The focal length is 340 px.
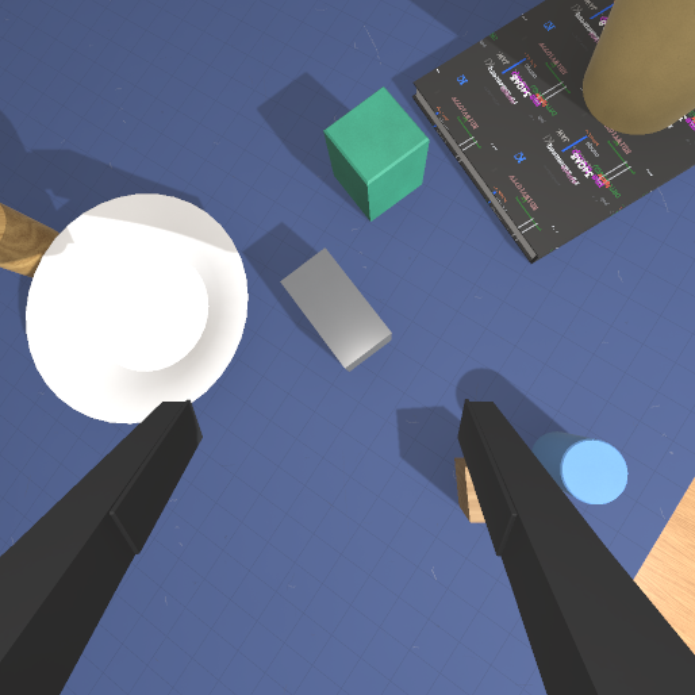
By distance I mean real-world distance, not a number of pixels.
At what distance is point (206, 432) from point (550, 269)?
23.4 cm

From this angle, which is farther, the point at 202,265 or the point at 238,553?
the point at 202,265

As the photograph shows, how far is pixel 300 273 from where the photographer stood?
19.8 cm

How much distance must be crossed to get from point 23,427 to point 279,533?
7.21 inches

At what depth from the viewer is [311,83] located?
0.243 meters

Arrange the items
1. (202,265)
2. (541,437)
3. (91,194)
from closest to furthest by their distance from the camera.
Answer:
(541,437) < (202,265) < (91,194)

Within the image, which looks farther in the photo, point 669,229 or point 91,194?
point 91,194

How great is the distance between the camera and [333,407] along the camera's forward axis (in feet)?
0.687

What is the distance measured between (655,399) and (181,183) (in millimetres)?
324

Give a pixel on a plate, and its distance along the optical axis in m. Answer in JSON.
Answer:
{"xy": [135, 307], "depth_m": 0.229}

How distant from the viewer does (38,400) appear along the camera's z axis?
0.760 ft

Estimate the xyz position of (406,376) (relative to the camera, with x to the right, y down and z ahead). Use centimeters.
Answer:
(3.6, 1.8, 20.7)

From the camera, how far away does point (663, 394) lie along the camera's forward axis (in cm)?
18.9

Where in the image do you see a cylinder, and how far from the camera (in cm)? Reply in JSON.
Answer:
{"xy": [583, 465], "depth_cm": 15.7}

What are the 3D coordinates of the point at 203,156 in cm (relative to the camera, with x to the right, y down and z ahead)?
(-9.8, -13.0, 24.4)

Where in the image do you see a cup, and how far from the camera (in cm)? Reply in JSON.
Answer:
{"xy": [661, 53], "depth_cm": 15.5}

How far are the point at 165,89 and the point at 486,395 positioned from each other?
302mm

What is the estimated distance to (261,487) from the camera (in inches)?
8.16

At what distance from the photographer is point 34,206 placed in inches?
9.98

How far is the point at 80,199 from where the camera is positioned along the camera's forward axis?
25.0 centimetres

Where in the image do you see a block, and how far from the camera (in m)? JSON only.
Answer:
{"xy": [337, 310], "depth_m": 0.192}

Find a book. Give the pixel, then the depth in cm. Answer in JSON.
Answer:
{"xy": [549, 126], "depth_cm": 20.8}
